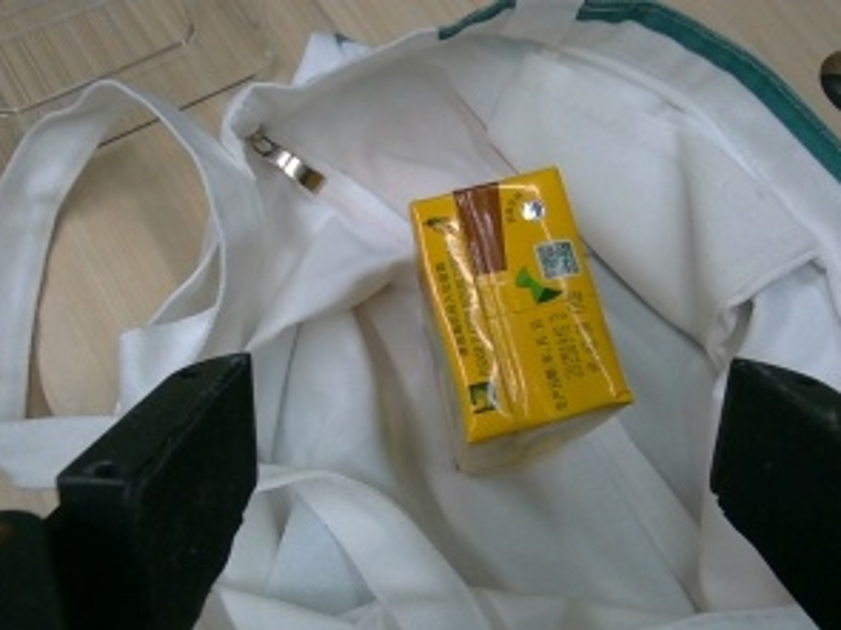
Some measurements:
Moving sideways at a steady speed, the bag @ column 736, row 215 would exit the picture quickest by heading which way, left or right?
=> right
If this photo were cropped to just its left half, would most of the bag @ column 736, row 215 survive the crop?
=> no
